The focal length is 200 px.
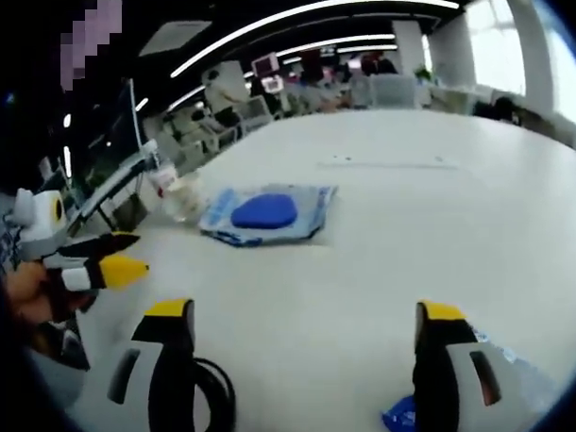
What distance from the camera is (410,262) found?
176mm

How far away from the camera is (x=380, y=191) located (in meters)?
0.285

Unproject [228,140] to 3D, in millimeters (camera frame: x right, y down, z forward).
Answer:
(-851, -1075, 2628)

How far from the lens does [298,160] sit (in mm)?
454

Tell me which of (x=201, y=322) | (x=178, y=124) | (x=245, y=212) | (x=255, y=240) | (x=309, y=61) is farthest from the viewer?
(x=178, y=124)

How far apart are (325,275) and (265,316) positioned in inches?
2.89

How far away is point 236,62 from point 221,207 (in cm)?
541.5

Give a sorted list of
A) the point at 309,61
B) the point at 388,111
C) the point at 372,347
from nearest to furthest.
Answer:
the point at 372,347, the point at 388,111, the point at 309,61

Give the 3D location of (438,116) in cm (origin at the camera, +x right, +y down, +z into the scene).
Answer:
(59.0, -40.2, 55.6)

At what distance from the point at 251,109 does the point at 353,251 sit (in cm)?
257.1

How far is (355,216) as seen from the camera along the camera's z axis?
0.256 metres

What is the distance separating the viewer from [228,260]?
0.254m

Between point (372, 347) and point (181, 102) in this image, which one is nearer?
point (372, 347)

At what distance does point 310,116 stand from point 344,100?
150.7 centimetres

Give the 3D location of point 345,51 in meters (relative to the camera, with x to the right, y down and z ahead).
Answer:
(1.409, -4.370, 3.805)

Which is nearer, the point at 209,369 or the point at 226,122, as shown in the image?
the point at 209,369

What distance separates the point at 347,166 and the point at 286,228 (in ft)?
0.652

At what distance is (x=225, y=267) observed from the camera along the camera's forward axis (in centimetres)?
24.6

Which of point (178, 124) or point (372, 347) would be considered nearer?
point (372, 347)

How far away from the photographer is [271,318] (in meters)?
0.175

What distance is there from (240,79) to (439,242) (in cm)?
542.1

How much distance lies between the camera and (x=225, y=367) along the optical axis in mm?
140

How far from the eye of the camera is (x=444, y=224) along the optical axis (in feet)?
0.640
